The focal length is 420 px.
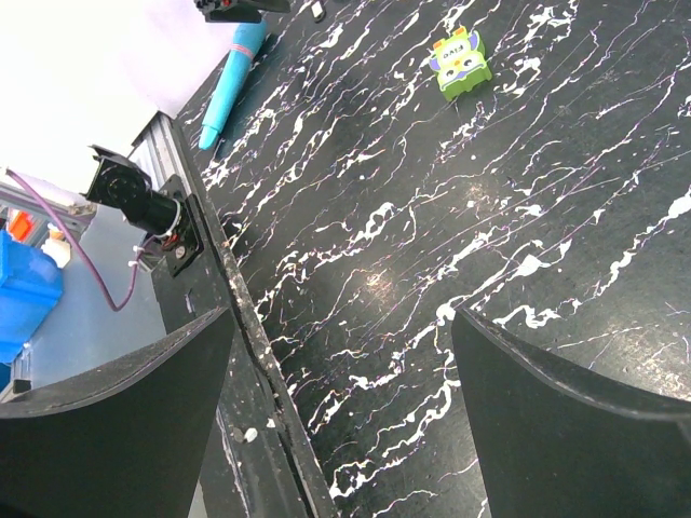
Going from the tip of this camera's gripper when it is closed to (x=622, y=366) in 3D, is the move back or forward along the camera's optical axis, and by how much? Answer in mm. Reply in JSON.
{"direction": "forward", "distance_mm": 129}

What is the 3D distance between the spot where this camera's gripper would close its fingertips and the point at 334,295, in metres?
0.292

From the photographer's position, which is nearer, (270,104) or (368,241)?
(368,241)

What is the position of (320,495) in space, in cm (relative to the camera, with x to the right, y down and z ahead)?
(-2.3, 20.9, 37.8)

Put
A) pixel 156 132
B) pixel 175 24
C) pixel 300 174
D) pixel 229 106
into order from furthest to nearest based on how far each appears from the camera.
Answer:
pixel 156 132
pixel 175 24
pixel 229 106
pixel 300 174

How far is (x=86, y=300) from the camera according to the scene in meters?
0.775

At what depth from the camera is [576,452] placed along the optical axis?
7.0 cm

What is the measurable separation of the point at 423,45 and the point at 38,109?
0.698 meters

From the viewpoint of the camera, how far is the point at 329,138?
0.525m

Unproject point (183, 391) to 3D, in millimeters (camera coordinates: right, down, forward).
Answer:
(-40, 32, 104)

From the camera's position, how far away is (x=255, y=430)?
0.446 metres

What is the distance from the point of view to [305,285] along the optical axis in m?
0.469

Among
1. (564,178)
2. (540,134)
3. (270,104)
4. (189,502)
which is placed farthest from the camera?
(270,104)

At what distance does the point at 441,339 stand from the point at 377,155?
0.719 feet

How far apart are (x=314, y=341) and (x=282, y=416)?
85 millimetres

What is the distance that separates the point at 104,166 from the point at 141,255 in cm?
19.5

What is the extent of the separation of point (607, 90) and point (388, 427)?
33.5 centimetres

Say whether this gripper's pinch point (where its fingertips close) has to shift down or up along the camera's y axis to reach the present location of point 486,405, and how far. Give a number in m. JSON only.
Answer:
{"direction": "down", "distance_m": 0.019}

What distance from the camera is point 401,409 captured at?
1.172 feet

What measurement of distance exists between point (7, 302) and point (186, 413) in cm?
90.8

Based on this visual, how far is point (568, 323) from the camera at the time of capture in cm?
30.5

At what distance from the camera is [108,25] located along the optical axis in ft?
2.325

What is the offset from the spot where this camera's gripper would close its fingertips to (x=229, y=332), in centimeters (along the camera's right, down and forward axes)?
(-3.9, 0.5, -0.2)

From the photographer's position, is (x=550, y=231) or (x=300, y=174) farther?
(x=300, y=174)

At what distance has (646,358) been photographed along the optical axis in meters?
0.272

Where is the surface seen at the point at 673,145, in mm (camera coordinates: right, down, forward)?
(238, -86, 304)

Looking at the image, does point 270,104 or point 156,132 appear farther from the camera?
point 156,132
